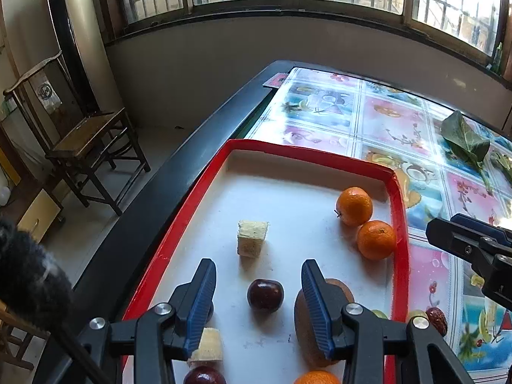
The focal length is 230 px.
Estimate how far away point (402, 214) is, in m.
0.19
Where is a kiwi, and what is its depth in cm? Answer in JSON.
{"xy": [314, 357], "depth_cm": 12.2}
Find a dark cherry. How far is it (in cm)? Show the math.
Position in the image: (266, 294)
Edges: (247, 291), (283, 299)
Size in the image = sqrt((283 - 247)^2 + (299 - 291)^2) = 37 px
Physical size ≈ 2.6 cm
Depth = focal length * physical size / size in the image = 230 * 2.6 / 37 = 16.2 cm
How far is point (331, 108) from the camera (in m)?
0.35
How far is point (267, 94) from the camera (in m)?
0.39
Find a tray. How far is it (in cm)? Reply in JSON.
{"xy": [287, 186], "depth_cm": 24.5}
